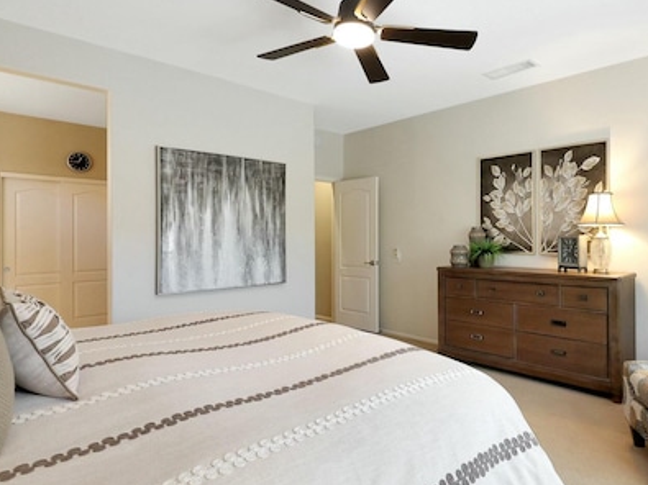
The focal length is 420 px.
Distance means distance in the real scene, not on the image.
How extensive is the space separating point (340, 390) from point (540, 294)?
2.73 m

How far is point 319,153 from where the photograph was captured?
555 cm

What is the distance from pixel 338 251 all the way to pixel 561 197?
9.66 ft

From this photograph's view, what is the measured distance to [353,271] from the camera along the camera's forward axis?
5.54 meters

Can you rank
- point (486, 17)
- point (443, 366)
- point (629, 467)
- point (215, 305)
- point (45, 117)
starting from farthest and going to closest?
point (45, 117), point (215, 305), point (486, 17), point (629, 467), point (443, 366)

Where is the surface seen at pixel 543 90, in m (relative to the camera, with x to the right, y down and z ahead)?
(2.06, -1.41, 3.71)

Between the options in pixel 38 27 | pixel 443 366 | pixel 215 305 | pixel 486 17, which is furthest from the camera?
pixel 215 305

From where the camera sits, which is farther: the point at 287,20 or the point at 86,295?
the point at 86,295

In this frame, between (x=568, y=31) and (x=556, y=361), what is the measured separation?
2469mm

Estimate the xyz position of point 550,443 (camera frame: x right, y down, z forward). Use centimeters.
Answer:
(133, 117, 233)

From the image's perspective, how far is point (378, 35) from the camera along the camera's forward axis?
2.31m

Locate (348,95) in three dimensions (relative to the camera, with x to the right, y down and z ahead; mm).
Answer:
(277, -1480, 4244)

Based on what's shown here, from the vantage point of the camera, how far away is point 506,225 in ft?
13.1

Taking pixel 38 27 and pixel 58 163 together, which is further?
pixel 58 163

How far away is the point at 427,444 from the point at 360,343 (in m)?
0.67

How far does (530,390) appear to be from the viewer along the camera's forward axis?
10.4 ft

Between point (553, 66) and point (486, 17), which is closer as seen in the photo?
point (486, 17)

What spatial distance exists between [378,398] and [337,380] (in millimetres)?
170

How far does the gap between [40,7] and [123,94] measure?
2.40ft

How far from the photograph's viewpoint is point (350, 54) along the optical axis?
3296mm

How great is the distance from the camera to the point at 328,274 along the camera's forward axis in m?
6.37

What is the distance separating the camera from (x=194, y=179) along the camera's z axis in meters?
3.80

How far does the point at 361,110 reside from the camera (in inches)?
186
